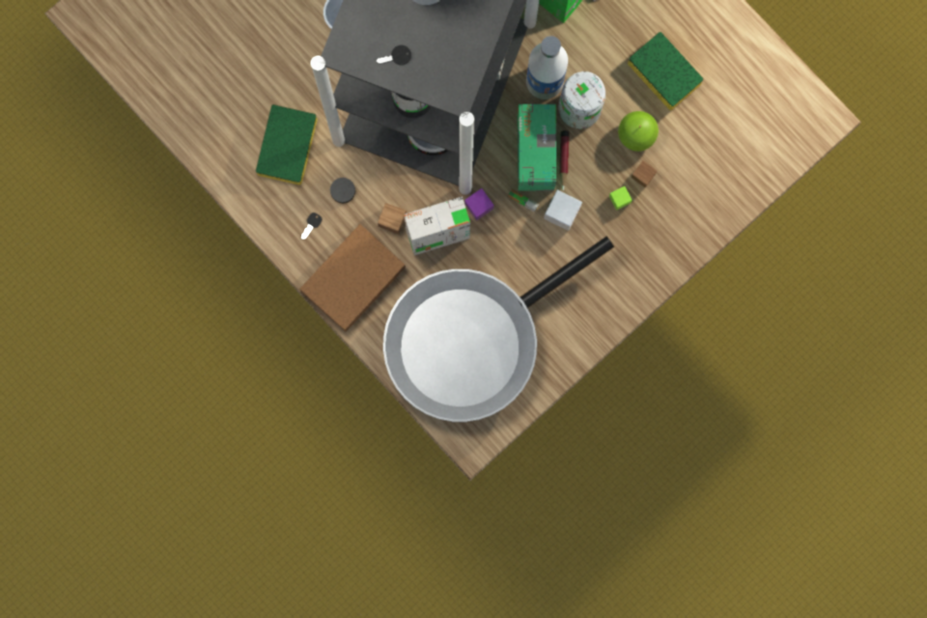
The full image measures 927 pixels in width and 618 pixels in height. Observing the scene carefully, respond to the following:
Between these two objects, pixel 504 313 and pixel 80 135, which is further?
pixel 80 135

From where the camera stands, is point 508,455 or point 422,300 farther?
point 508,455

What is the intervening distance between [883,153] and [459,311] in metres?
1.185

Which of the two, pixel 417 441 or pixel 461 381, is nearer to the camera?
pixel 461 381

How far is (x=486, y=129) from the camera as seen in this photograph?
346.7 centimetres

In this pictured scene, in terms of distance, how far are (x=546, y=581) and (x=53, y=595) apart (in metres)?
0.935

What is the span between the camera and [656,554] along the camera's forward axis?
4126 mm

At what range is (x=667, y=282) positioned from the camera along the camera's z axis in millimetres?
3444

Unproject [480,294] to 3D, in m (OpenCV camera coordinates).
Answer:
(0.027, -0.024, 3.437)

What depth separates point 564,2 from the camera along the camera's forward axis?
338.4 centimetres

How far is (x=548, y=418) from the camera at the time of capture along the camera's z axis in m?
4.158

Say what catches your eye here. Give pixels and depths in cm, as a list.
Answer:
- box [536, 147]: 339.5 cm

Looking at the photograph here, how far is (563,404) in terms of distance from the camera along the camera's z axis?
13.655 feet

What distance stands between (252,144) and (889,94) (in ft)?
4.629

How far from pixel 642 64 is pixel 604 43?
8.0 centimetres

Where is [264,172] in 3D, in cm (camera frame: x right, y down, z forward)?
(-31.6, -21.7, 343.5)

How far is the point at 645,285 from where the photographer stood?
3444mm

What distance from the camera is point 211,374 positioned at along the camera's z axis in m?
4.167
